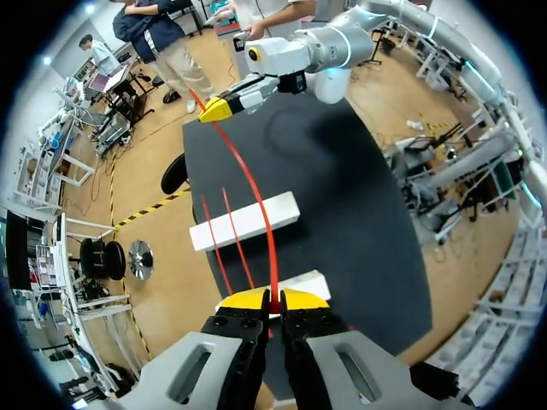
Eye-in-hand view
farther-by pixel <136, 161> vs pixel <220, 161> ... 0.93 m
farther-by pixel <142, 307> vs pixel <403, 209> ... 0.69 m
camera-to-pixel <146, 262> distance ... 1.28 m
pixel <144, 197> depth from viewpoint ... 1.42 m
